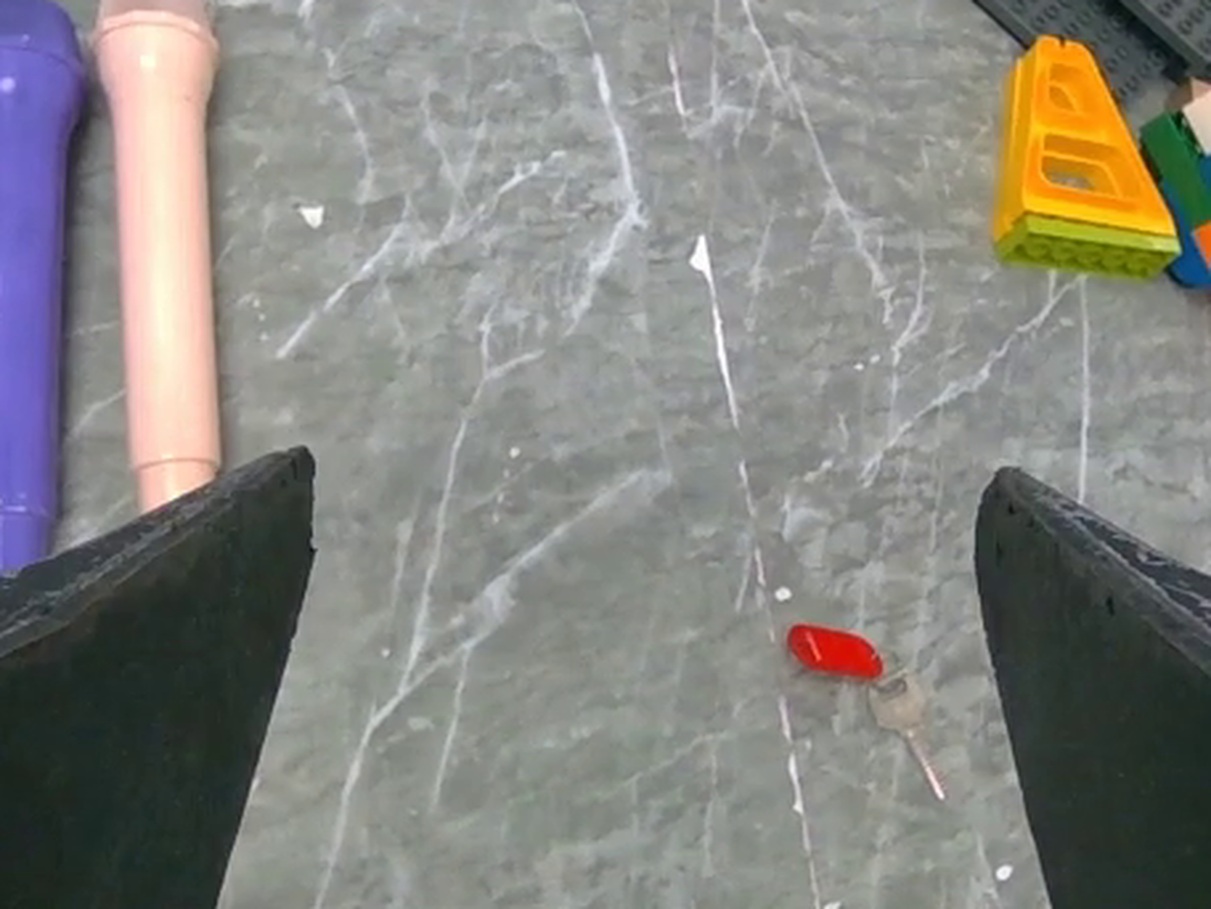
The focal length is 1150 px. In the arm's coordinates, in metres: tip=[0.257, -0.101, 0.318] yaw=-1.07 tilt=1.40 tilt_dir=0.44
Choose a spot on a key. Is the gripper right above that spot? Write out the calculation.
Key: pixel (899, 698)
Going straight down, the gripper lands at: (384, 794)
Error right in the picture ≈ 0.207 m
Error up in the picture ≈ 0.049 m
Picture right, in the arm's axes = (cos(yaw), sin(yaw)) = (cos(-1.07), sin(-1.07)) = (0.480, -0.877)
Picture up, in the arm's axes = (-sin(yaw), cos(yaw)) = (0.877, 0.480)
Move = error right × picture right + error up × picture up = 0.207 × (0.480, -0.877) + 0.049 × (0.877, 0.480) = (0.142, -0.158) m
New position = tip + move = (0.257, -0.101) + (0.142, -0.158) = (0.399, -0.259) m
Length of the move = √(0.142² + (-0.158)²) = 0.212 m
Lined up (within 0.02 m)? 0.212 ≥ 0.02, so no
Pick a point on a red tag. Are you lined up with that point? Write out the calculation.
Red tag: pixel (836, 653)
Going straight down, the gripper lands at: (384, 794)
Error right in the picture ≈ 0.171 m
Error up in the picture ≈ 0.061 m
Picture right, in the arm's axes = (cos(yaw), sin(yaw)) = (cos(-1.07), sin(-1.07)) = (0.480, -0.877)
Picture up, in the arm's axes = (-sin(yaw), cos(yaw)) = (0.877, 0.480)
Move = error right × picture right + error up × picture up = 0.171 × (0.480, -0.877) + 0.061 × (0.877, 0.480) = (0.136, -0.121) m
New position = tip + move = (0.257, -0.101) + (0.136, -0.121) = (0.393, -0.222) m
Length of the move = √(0.136² + (-0.121)²) = 0.182 m
Lined up (within 0.02 m)? 0.182 ≥ 0.02, so no
